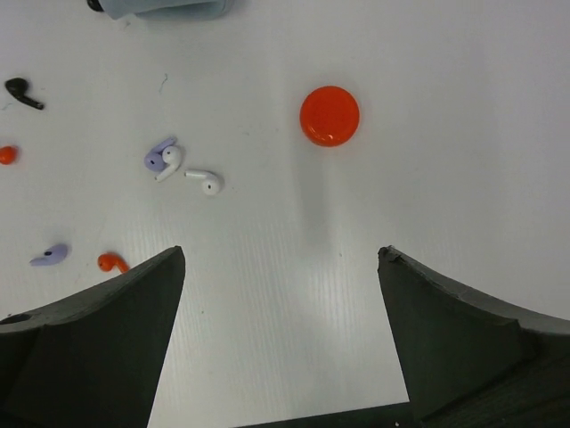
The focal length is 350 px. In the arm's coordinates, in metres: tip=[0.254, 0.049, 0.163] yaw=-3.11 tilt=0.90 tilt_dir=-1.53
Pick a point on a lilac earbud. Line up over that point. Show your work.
Lilac earbud: at (54, 254)
Going straight down, the gripper lands at: (284, 236)
Error right in the image ~ -0.194 m
Error up in the image ~ -0.014 m
Image right, in the arm's axes = (cos(yaw), sin(yaw)) = (cos(-3.11), sin(-3.11)) = (-1.000, -0.032)
Image up, in the arm's axes = (-sin(yaw), cos(yaw)) = (0.032, -1.000)
Move = error right * image right + error up * image up = -0.194 * (-1.000, -0.032) + (-0.014) * (0.032, -1.000) = (0.194, 0.020) m
New position = tip + move = (0.254, 0.049) + (0.194, 0.020) = (0.448, 0.069) m
Distance to move = sqrt(0.194**2 + 0.020**2) = 0.195 m
Lined up already (within 0.02 m)? 0.195 >= 0.02, so no
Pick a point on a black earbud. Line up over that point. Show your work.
Black earbud: at (16, 85)
Going straight down, the gripper lands at: (284, 236)
Error right in the image ~ -0.222 m
Error up in the image ~ 0.128 m
Image right, in the arm's axes = (cos(yaw), sin(yaw)) = (cos(-3.11), sin(-3.11)) = (-1.000, -0.032)
Image up, in the arm's axes = (-sin(yaw), cos(yaw)) = (0.032, -1.000)
Move = error right * image right + error up * image up = -0.222 * (-1.000, -0.032) + 0.128 * (0.032, -1.000) = (0.226, -0.121) m
New position = tip + move = (0.254, 0.049) + (0.226, -0.121) = (0.480, -0.072) m
Distance to move = sqrt(0.226**2 + (-0.121)**2) = 0.256 m
Lined up already (within 0.02 m)? 0.256 >= 0.02, so no
